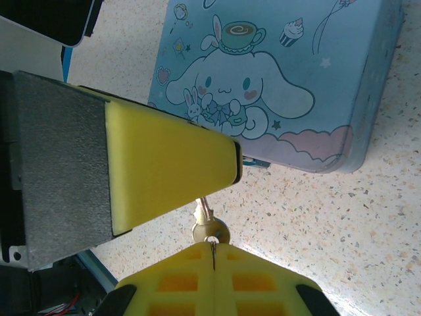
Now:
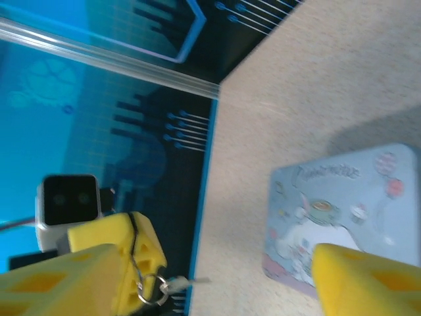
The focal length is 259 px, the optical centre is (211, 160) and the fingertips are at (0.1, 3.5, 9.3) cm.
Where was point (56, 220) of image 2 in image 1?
out of view
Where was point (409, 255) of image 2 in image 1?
[350, 75]
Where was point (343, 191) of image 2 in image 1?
[277, 5]
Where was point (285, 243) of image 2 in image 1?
[180, 86]
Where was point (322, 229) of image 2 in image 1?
[236, 60]
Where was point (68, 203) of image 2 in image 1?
out of view
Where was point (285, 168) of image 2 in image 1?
out of view
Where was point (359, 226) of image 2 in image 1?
[288, 49]
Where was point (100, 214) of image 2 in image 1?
out of view
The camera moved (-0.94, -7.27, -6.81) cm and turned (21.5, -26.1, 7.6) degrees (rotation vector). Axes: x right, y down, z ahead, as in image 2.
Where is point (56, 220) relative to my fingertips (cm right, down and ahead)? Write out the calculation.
Match in image 1: out of view, so can't triangulate
Depth by eye ≈ 19.7 cm
Right of the camera ≈ -12.0 cm
Down from the camera ≈ 4.6 cm
Offset = (right, down, depth) - fingertips = (-12.0, 4.6, 19.7) - (0.1, 3.5, 9.3) = (-12.1, 1.1, 10.4) cm
Between the fingers? no
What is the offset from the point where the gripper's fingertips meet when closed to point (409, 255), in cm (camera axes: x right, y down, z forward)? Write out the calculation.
Match in image 1: (350, 75)
Lens distortion: small
Corrected for the turn = (350, 75) rotated by (-21.5, 26.1, -7.6) degrees = (532, 128)
Parallax in y = 128 - 255 = -127 px
Pixels from centre = 128 - 160 = -32 px
Depth = (focal length · move down - pixels from centre · move ahead) / parallax = (259 · (-7.27) - (-32) · (-6.81)) / (-127) = (-1882.93 - 217.92) / (-127) = -2100.85 / (-127) = 16.5 cm
Right of the camera ≈ 12.8 cm
Down from the camera ≈ 6.1 cm
Offset = (right, down, depth) - fingertips = (12.8, 6.1, 16.5) - (0.1, 3.5, 9.3) = (12.7, 2.6, 7.2) cm
Between the fingers? no
